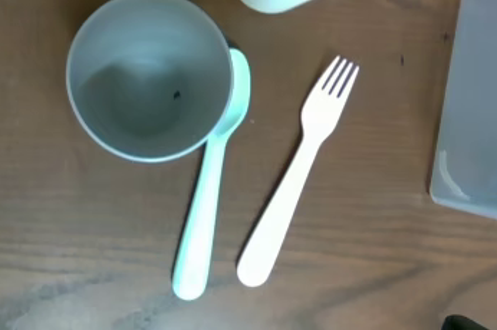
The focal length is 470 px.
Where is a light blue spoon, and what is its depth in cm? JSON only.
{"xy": [194, 253], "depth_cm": 29.9}
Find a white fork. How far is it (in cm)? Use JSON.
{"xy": [328, 95], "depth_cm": 31.1}
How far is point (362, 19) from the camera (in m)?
0.318
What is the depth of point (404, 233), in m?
0.329
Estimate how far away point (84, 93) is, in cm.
22.8
